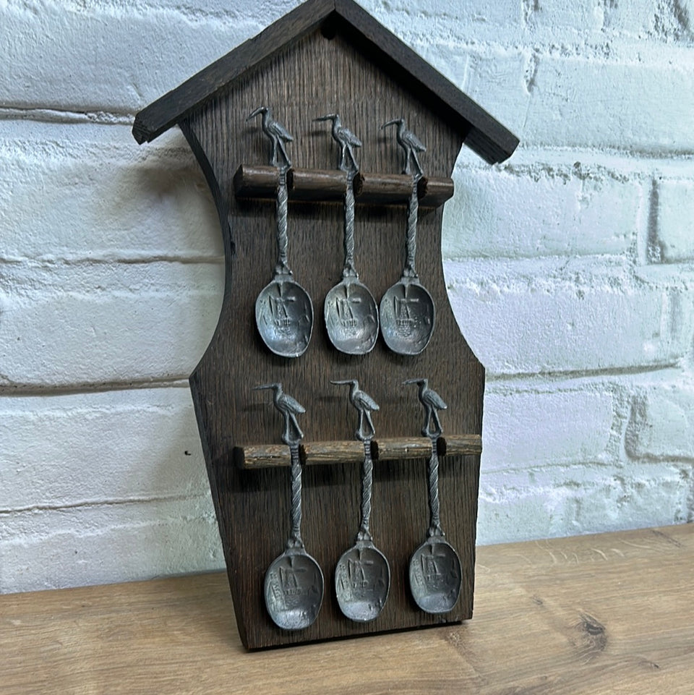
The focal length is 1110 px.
Prompt: Jaw opening for the spoon bowl near (x=293, y=589), in cm?
Response: 2.7 centimeters

Prompt: I'd like the real length of the spoon bowl near (x=293, y=589), please. [cm]
Response: 3.8 centimeters

Prompt: I'd like the real length of the wooden dowel rod near (x=355, y=452), please. [cm]
Response: 11.4 centimeters

Prompt: Check the length of the silver metal spoon near (x=283, y=288). [cm]
Response: 11.6 centimeters

